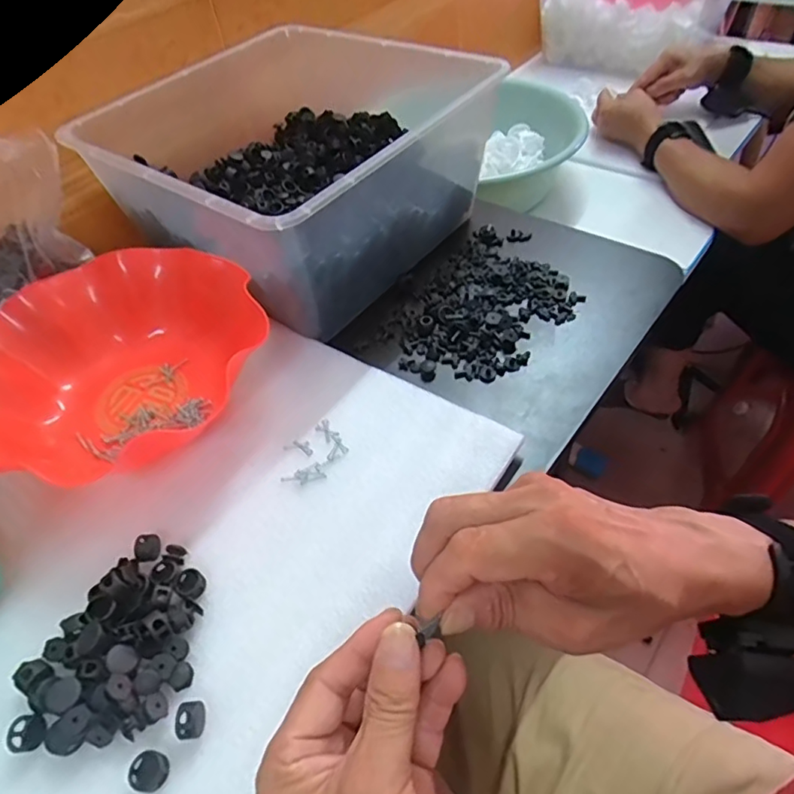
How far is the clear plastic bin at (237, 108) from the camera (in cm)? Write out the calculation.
Endpoints: (55, 131), (490, 131)
Physical span ≈ 42.2 cm
Span in the image = 490 − 55 = 435 px
Focal length ≈ 550 px
Distance from the camera = focal length × physical span / span in the image = 550 × 42.2 / 435 = 53.4 cm
